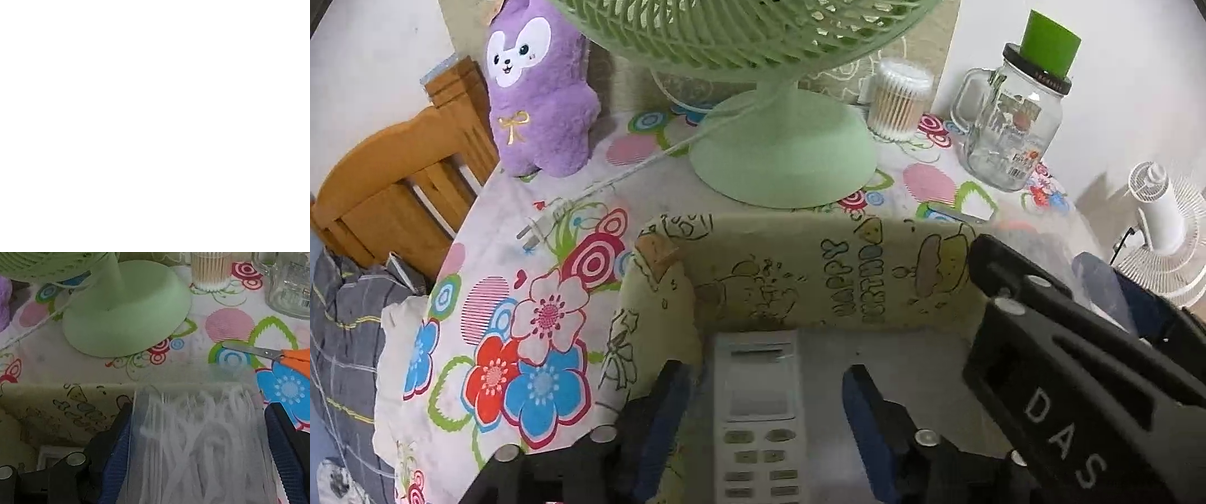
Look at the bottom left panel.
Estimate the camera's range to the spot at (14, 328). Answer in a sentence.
The spot at (14, 328) sits 0.350 metres from the camera.
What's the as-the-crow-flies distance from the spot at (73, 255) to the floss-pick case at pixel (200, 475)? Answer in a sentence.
The segment joining the spot at (73, 255) and the floss-pick case at pixel (200, 475) has a length of 0.159 metres.
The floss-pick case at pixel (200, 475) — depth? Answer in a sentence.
The floss-pick case at pixel (200, 475) lies at roughly 0.101 metres from the camera.
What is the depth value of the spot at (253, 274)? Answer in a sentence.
The z-distance from the camera to the spot at (253, 274) is 0.332 metres.
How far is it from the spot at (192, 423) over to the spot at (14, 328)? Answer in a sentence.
As the crow flies, the spot at (192, 423) to the spot at (14, 328) is 0.345 metres.
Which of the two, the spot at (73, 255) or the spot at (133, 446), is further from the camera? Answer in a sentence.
Out of the spot at (73, 255) and the spot at (133, 446), the one further from the camera is the spot at (73, 255).
